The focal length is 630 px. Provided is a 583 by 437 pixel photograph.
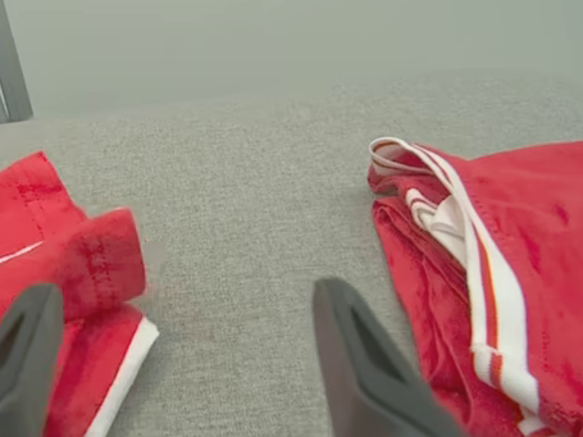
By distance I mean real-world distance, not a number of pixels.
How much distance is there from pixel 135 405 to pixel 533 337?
133mm

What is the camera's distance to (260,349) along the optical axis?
9.41 inches

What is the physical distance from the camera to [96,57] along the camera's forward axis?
0.735 meters

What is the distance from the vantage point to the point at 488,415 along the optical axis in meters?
0.203

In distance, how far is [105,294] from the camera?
0.220m

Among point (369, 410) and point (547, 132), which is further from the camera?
point (547, 132)

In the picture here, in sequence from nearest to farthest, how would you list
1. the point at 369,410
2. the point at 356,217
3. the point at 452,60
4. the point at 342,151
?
1. the point at 369,410
2. the point at 356,217
3. the point at 342,151
4. the point at 452,60

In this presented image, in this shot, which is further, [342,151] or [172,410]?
[342,151]

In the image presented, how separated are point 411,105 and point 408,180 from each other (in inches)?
5.81

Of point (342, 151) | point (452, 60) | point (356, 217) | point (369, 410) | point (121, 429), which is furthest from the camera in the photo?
point (452, 60)

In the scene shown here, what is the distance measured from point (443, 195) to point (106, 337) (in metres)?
0.154

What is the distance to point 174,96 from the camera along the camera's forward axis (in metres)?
0.777

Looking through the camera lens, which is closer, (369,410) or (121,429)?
(369,410)

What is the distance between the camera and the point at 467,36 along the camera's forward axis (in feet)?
2.677

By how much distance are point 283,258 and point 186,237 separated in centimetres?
4.8

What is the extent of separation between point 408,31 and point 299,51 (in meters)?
0.129

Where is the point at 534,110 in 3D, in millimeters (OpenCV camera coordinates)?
(149, -67, 435)

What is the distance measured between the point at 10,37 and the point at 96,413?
629mm

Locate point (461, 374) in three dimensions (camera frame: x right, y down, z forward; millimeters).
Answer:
(53, 50, 212)

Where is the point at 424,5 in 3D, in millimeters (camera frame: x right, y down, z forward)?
(149, -245, 785)

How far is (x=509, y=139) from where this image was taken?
39.1 cm

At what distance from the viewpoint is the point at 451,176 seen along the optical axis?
0.283m

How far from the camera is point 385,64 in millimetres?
812
